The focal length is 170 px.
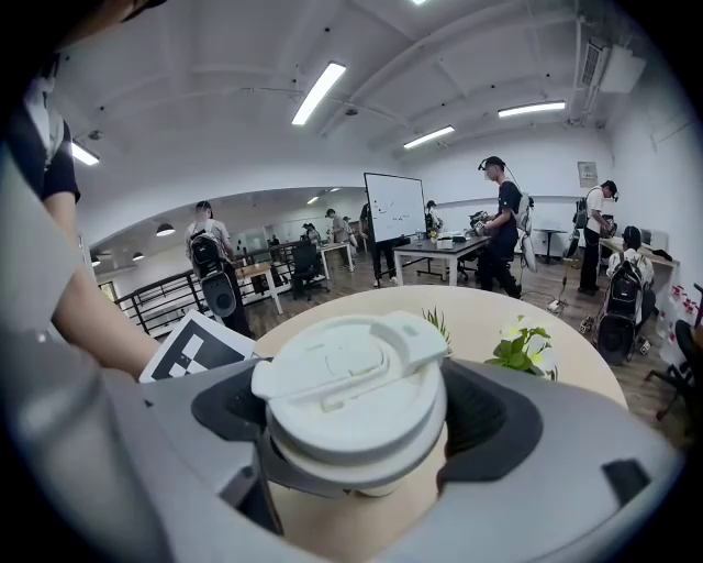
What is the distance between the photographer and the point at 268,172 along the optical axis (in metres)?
2.59

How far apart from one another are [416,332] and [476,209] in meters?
4.72

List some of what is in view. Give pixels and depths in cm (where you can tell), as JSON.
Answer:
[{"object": "flowered plant", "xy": [525, 343]}, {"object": "lid", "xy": [353, 378], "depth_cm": 6.3}]

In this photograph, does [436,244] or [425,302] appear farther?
[436,244]

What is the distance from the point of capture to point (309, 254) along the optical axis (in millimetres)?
2927

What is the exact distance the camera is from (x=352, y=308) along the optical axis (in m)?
0.65

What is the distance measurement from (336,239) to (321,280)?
120.1 cm

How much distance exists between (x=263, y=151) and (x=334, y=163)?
1521mm

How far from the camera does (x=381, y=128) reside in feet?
9.35

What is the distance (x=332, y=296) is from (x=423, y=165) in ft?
13.32

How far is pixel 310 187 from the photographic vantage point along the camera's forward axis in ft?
10.30

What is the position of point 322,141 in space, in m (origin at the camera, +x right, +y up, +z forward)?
(-0.746, 3.018, 2.986)

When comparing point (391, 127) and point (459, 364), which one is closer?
point (459, 364)

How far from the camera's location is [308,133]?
279.2 cm

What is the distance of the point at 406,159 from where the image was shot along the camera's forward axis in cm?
390.6

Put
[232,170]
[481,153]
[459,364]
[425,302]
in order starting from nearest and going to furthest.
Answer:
1. [459,364]
2. [425,302]
3. [232,170]
4. [481,153]

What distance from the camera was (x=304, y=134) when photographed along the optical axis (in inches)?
108.02

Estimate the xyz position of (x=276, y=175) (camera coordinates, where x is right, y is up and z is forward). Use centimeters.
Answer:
(-153.2, 197.9, 269.0)
